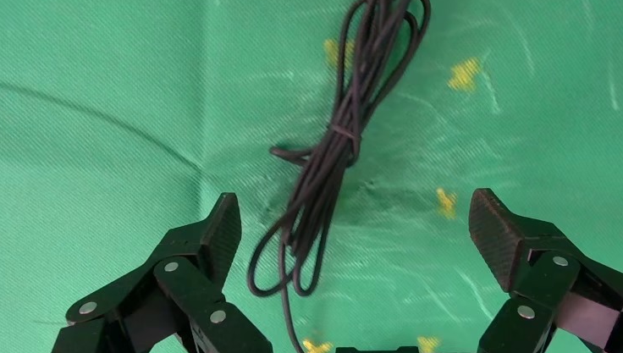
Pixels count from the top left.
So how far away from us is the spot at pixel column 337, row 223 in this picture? 16.3 cm
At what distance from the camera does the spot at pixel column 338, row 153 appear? 14.8 cm
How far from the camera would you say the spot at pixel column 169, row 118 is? 15.2 cm
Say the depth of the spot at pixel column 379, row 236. 16.5 cm
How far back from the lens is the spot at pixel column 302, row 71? 14.9 cm
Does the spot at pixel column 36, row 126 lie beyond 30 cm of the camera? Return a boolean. false
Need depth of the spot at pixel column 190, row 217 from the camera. 16.1 cm
